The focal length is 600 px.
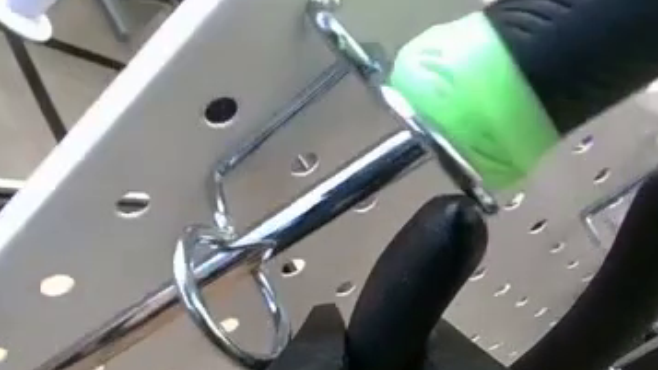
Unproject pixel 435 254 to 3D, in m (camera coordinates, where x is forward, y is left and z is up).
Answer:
(0.091, -0.016, -0.011)

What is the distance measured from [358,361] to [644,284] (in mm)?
55

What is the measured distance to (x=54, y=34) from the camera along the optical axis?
240.3 cm

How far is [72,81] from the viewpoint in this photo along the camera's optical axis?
7.589 ft

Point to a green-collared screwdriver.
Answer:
(470, 98)

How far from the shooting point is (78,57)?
246.1cm

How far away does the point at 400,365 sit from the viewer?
3.65 inches

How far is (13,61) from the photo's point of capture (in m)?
2.09

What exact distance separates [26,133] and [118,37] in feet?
3.54

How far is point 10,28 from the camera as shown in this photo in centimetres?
216.9

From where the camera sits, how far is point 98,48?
2.62 metres

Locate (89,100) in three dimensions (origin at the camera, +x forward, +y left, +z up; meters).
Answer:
(2.324, 0.927, 0.325)

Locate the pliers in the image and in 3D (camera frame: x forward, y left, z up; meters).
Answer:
(404,310), at (0.092, -0.012, -0.020)

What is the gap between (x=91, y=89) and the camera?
2384 millimetres
